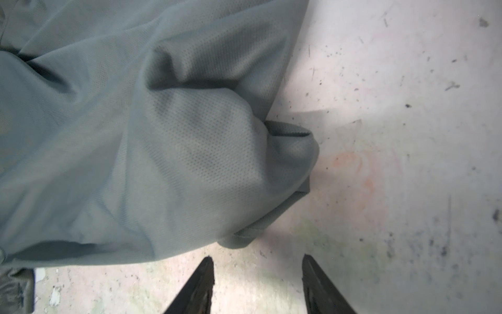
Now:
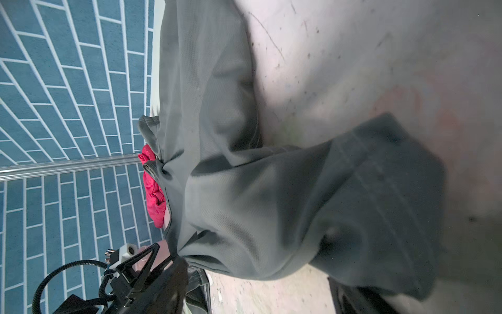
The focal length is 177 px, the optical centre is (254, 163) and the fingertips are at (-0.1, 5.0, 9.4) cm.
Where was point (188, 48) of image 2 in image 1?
out of view
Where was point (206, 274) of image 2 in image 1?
[34, 269]
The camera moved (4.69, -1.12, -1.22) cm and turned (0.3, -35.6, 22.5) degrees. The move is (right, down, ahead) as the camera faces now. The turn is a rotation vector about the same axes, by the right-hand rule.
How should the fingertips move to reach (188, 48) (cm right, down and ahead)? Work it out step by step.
In image 1: out of view, so can't triangulate
Estimated depth: about 15.3 cm
Right of the camera: about -5.8 cm
Down from the camera: about -9.3 cm
From the fingertips = (right, down, depth) - fingertips = (-5.8, -9.3, 15.3) - (-0.1, 5.0, 9.4) = (-5.7, -14.3, 5.9) cm
Between the fingers? no
